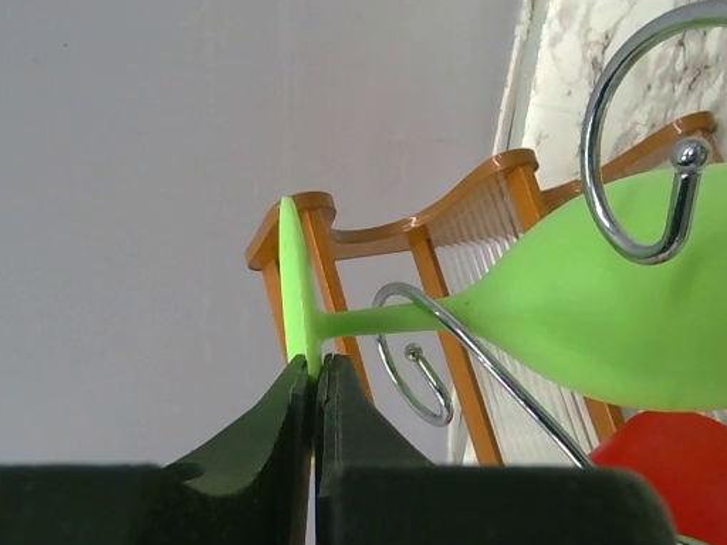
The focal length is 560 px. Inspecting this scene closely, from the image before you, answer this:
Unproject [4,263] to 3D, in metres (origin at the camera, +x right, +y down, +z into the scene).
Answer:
(-0.276, -0.007, 0.418)

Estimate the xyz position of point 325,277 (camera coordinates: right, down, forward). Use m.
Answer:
(-0.022, 0.003, 0.325)

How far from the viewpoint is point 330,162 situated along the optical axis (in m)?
0.528

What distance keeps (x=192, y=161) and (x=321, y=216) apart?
184 mm

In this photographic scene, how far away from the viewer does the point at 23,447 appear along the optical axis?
474 millimetres

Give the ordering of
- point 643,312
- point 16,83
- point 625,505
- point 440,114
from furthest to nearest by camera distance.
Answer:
point 440,114
point 16,83
point 643,312
point 625,505

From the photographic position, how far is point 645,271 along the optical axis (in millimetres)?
147

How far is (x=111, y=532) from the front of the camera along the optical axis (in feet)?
0.099

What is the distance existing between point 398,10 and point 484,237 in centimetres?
22.0

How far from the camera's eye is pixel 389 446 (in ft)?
0.276

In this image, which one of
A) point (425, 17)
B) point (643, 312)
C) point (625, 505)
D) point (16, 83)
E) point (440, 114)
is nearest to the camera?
point (625, 505)

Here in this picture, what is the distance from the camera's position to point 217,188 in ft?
1.584

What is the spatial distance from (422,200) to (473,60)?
146mm

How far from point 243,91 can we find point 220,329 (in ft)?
0.721

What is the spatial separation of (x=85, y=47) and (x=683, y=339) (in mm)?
418

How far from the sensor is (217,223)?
1.620 feet

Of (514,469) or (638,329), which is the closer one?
(514,469)

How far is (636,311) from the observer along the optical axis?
146mm

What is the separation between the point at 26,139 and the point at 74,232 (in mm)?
76

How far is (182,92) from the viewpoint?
0.441m

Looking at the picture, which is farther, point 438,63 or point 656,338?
point 438,63

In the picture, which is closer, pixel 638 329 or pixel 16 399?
pixel 638 329

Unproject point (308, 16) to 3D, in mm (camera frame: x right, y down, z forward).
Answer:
(-46, -212, 469)
